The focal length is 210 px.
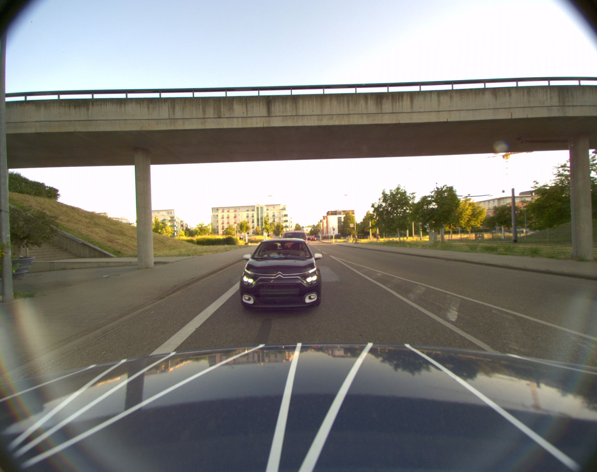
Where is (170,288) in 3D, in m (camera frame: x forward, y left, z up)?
(6.44, 3.98, -1.54)

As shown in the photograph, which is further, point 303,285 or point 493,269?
point 493,269

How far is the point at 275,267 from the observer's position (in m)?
4.56

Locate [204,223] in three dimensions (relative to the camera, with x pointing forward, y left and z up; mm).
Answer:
(71056, 32264, 4998)

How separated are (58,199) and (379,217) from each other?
3517cm

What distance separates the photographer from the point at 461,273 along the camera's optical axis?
28.1 feet

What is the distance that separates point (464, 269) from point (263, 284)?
33.4 feet

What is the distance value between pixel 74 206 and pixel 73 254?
9.99 m

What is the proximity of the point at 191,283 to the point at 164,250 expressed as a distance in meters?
17.5

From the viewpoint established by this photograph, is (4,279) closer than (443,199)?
Yes

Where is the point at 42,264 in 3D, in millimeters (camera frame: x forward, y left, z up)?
(11194, 13735, -1372)

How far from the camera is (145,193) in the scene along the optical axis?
31.8ft

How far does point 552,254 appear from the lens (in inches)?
507

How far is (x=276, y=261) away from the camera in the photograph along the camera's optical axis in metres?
5.71

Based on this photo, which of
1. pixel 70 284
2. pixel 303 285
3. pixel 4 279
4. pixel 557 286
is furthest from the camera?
pixel 70 284

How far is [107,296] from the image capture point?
5.75 meters

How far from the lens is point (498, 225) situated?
95.1ft

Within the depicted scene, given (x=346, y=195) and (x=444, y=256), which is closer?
(x=444, y=256)

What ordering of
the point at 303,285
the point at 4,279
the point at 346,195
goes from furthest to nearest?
the point at 346,195, the point at 4,279, the point at 303,285

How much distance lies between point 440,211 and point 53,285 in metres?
24.6

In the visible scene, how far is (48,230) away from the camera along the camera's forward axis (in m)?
8.71

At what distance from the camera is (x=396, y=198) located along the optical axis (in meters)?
28.5

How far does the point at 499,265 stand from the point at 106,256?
76.2 feet
